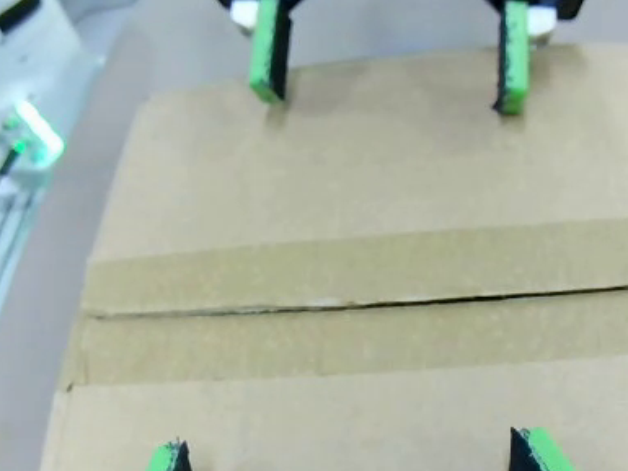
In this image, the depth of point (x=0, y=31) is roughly 512 mm.
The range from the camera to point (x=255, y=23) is 224 mm.
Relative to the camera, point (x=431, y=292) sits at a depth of 167 mm.
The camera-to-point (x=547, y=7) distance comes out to 207 mm.
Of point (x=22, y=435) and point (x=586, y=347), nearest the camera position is point (x=586, y=347).
